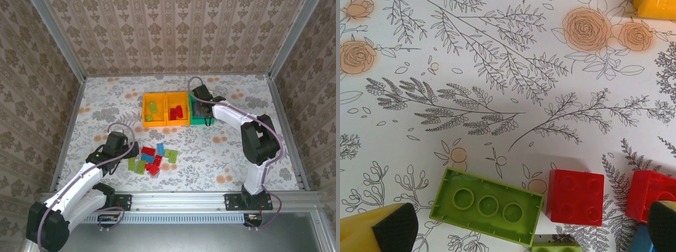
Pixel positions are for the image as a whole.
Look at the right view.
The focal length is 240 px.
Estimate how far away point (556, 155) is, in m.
0.169
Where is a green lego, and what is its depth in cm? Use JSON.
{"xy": [487, 205], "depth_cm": 14.8}
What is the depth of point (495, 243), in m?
0.154
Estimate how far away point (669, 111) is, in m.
0.183
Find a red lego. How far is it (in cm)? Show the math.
Pixel: (575, 197)
Opposite edges: (572, 224), (578, 171)
Size in the image = √((578 - 572)² + (224 - 171)²) = 53 px
Physical size ≈ 3.1 cm
Distance from the camera = focal length × physical size / size in the image = 240 × 3.1 / 53 = 14.0 cm
